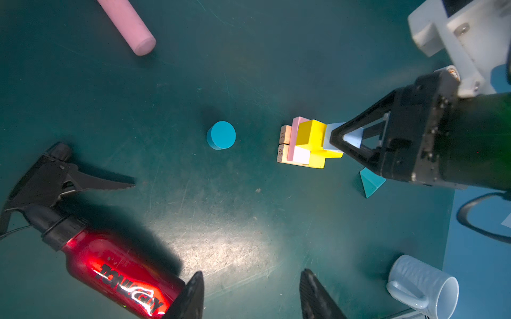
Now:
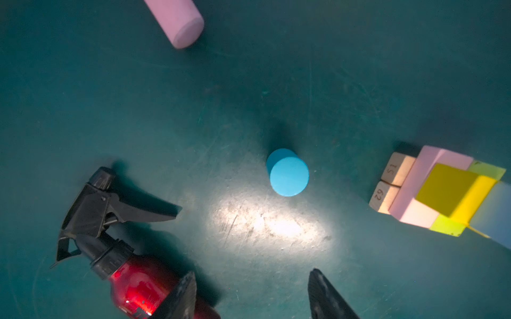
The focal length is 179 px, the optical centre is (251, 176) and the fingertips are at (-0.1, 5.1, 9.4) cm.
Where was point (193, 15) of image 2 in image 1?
[149, 35]
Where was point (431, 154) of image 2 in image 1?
[296, 120]
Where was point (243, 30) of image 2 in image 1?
[181, 51]
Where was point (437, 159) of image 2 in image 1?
[299, 121]
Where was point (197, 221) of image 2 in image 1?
[154, 189]
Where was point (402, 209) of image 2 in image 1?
[292, 155]
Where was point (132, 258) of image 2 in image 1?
[89, 227]
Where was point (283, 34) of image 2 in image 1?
[206, 56]
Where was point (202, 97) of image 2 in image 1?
[155, 90]
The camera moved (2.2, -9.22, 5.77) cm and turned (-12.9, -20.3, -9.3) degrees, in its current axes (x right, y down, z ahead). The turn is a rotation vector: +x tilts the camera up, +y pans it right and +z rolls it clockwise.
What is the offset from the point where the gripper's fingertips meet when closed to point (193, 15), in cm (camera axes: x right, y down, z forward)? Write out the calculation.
Match in image 1: (149, 35)
Lens distortion: small, but non-square pixels can throw off triangulation
Depth ≈ 10.9 cm
Right of the camera ≈ -3.6 cm
Down from the camera ≈ -9.2 cm
Offset = (right, down, depth) − fingertips = (-3.6, -9.2, 10.9) − (-0.1, 5.1, 9.4) = (-3.5, -14.3, 1.5) cm
Would closing now pinch that exact spot? no
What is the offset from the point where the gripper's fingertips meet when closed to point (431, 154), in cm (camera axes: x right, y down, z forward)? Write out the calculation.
Match in image 1: (296, 120)
Lens distortion: small, but non-square pixels can throw off triangulation
Depth ≈ 14.0 cm
Right of the camera = (x − centre x) × depth / focal length = (431 − 251) × 14.0 / 179 = 14.1 cm
Down from the camera = (y − centre y) × depth / focal length = (154 − 176) × 14.0 / 179 = -1.7 cm
Offset = (right, down, depth) − fingertips = (14.1, -1.7, 14.0) − (-0.1, 5.1, 9.4) = (14.2, -6.8, 4.6) cm
Would closing now pinch that exact spot? no
